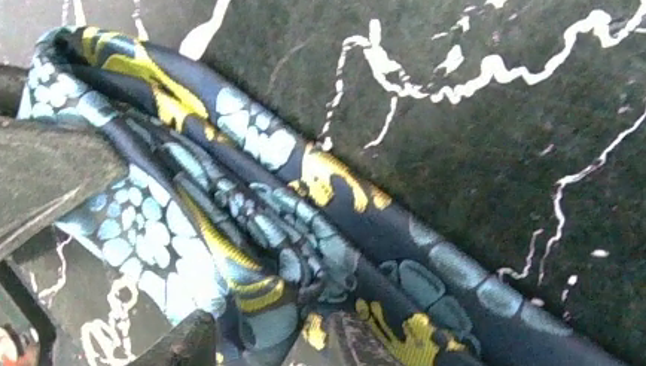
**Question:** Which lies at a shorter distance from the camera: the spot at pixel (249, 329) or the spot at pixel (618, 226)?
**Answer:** the spot at pixel (618, 226)

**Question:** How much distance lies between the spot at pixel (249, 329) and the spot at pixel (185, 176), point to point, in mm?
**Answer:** 40 mm

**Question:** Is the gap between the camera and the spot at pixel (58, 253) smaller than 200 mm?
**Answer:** no

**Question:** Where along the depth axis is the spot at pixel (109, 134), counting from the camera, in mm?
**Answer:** 153 mm

